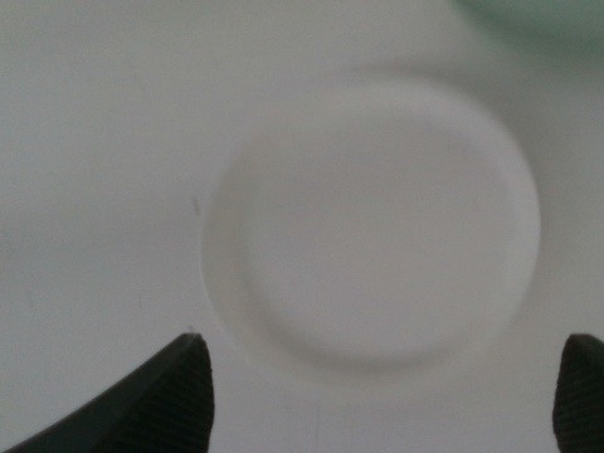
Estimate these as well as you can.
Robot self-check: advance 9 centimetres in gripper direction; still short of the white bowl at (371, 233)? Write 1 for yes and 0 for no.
1
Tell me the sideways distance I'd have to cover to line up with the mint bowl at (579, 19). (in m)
Around 0.125 metres to the right.
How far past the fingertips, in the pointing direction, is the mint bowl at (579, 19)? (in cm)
25.5 centimetres or so.
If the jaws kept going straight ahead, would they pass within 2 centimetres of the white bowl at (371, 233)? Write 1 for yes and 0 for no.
0
